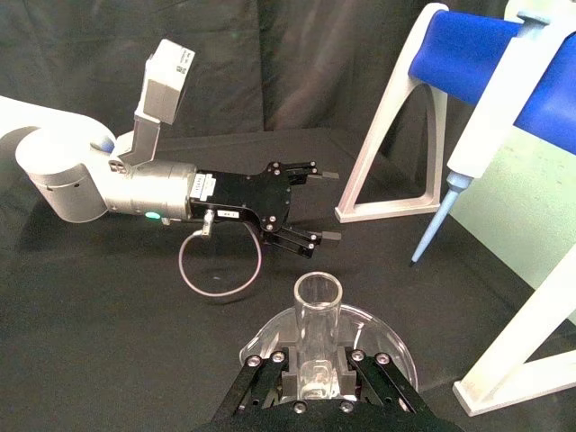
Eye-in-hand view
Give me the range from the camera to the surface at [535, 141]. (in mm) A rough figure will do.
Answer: approx. 683 mm
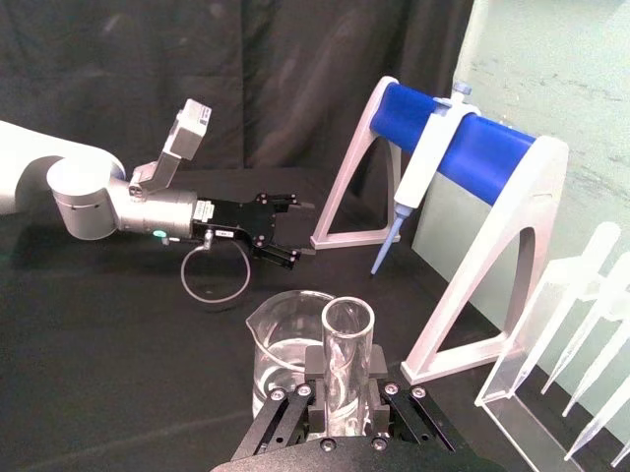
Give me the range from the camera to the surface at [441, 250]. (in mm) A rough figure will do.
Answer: approx. 1047 mm
